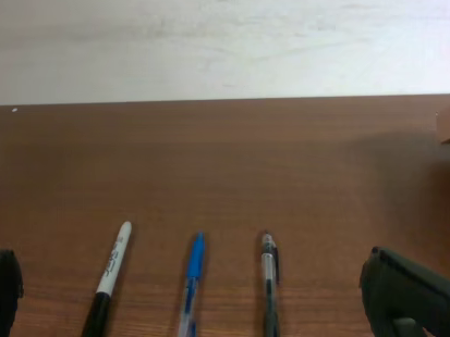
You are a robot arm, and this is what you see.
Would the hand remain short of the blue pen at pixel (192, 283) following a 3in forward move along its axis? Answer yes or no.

Yes

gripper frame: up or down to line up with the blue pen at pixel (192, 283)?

Down

